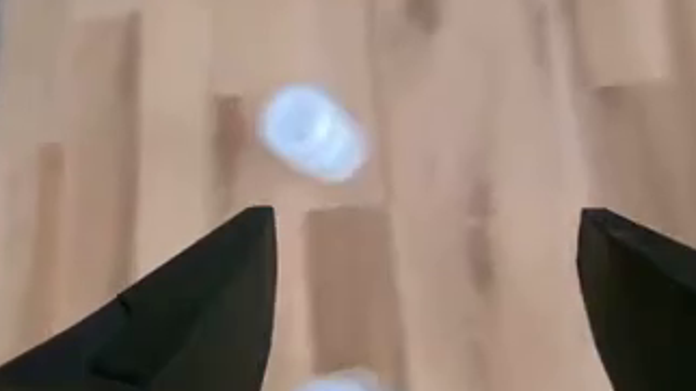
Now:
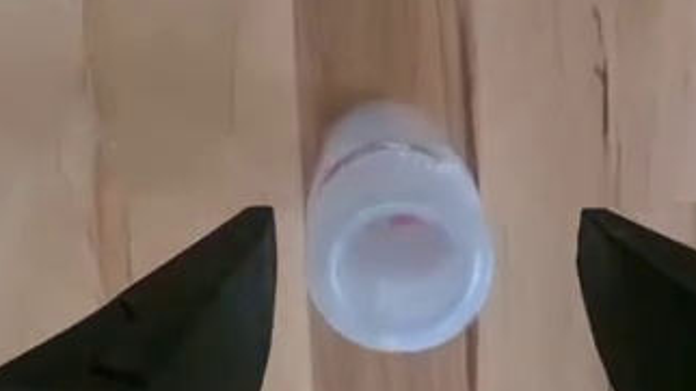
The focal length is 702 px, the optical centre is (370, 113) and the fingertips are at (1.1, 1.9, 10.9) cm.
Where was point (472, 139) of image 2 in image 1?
[403, 386]
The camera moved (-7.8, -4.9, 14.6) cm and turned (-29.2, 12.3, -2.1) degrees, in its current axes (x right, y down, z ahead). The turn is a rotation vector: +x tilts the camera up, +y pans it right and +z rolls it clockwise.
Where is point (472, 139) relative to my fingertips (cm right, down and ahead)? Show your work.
In image 1: (403, 386)
Lens distortion: small
With the camera's turn undone = (403, 386) rotated by (29.2, -12.3, 2.1) degrees = (247, 13)
Shift in x = 247 - 472 = -225 px
Pixels from centre = 247 - 370 = -123 px
Depth = (focal length * move right - pixels from centre * move ahead) / shift = (702 * (-7.8) - (-123) * 14.6) / (-225) = (-5475.6 - (-1795.8)) / (-225) = -3679.8 / (-225) = 16.4 cm
Right of the camera = (x - centre x) * depth / focal length = (472 - 370) * 16.4 / 702 = 2.4 cm
Down from the camera = (y - centre y) * depth / focal length = (139 - 113) * 16.4 / 702 = 0.6 cm
Offset = (right, down, depth) - fingertips = (2.4, 0.6, 16.4) - (1.1, 1.9, 10.9) = (1.3, -1.3, 5.5) cm
Would the fingertips close on that exact spot? no
